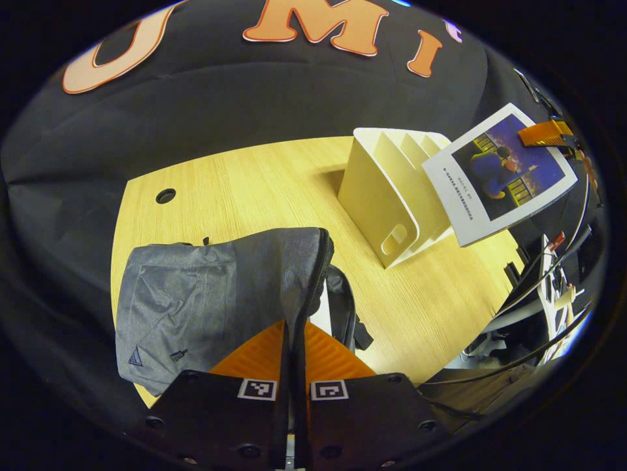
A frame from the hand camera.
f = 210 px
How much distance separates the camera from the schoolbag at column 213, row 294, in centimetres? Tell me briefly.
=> 28.8 cm from the camera.
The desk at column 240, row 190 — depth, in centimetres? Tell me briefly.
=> I'd estimate 46.5 cm.
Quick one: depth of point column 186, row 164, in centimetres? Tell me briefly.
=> It's roughly 49.7 cm from the lens.
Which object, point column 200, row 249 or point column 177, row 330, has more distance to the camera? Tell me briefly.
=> That's point column 200, row 249.
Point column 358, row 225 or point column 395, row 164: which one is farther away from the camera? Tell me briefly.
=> I'd go with point column 358, row 225.
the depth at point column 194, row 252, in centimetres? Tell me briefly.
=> Roughly 32.6 cm.
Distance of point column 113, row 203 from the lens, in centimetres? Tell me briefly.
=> Estimated at 40.3 cm.
